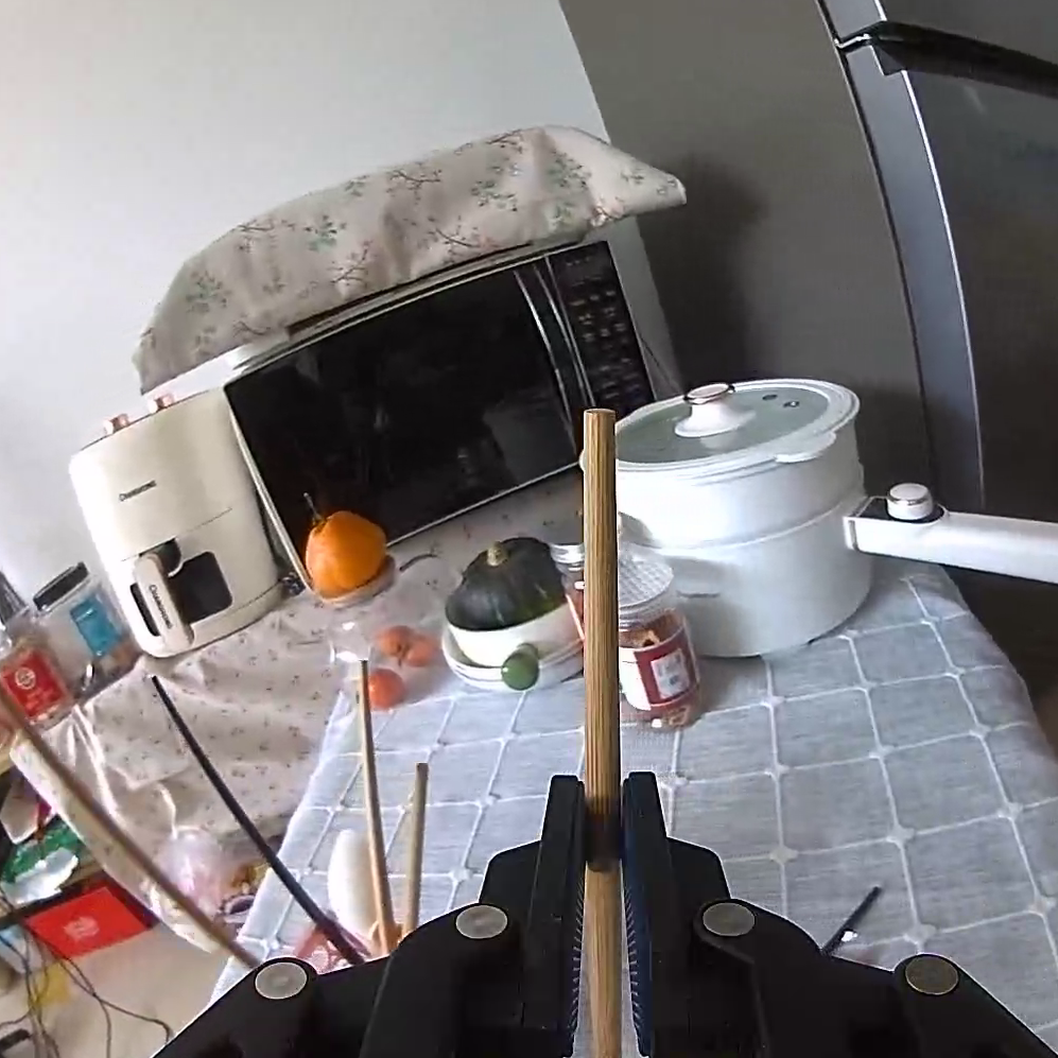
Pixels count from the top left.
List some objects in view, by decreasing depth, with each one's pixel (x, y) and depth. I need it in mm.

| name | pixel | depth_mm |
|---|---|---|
| glass jar | [88, 638] | 637 |
| black microwave oven | [423, 406] | 634 |
| red tomato | [386, 688] | 612 |
| white air fryer | [168, 500] | 609 |
| dark green pumpkin | [516, 580] | 561 |
| orange pumpkin | [344, 550] | 547 |
| white bowl | [553, 632] | 530 |
| glass jar | [659, 671] | 452 |
| white electric cooking pot | [748, 490] | 431 |

